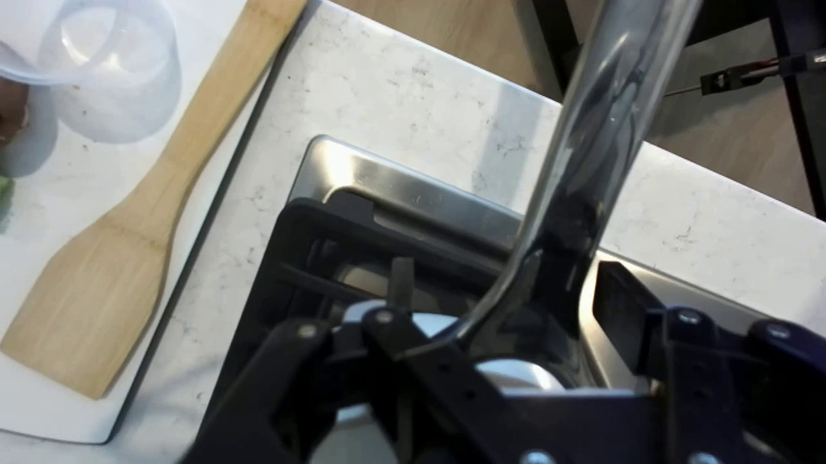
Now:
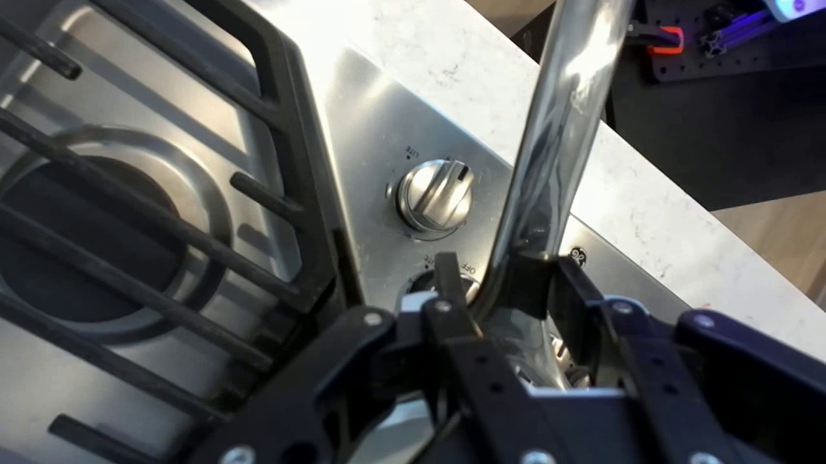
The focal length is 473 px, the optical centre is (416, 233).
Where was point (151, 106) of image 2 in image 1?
hidden
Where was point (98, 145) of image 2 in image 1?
hidden
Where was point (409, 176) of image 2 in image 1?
hidden
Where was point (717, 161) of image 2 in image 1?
out of view
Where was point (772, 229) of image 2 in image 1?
out of view
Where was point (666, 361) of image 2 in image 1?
on the gripper
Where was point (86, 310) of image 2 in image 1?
out of view
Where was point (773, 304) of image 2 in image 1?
out of view
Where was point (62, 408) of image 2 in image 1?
out of view
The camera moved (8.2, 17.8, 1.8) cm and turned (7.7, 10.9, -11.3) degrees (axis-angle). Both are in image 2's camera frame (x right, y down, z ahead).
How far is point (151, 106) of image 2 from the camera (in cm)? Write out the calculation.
In image 1: hidden, so can't triangulate
Estimated depth ≈ 27.9 cm
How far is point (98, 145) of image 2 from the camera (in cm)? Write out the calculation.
In image 1: hidden, so can't triangulate
Estimated depth ≈ 27.1 cm
